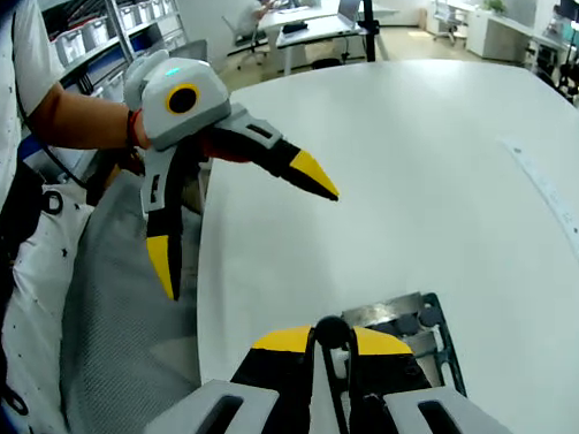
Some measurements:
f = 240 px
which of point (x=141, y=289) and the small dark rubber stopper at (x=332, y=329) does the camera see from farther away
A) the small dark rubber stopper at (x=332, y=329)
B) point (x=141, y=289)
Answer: B) point (x=141, y=289)
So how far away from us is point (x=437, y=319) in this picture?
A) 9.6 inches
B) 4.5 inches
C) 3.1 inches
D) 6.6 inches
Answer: D) 6.6 inches
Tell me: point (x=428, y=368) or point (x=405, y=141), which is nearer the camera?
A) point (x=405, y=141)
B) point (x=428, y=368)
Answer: B) point (x=428, y=368)
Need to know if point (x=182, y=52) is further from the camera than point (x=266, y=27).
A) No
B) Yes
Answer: A) No
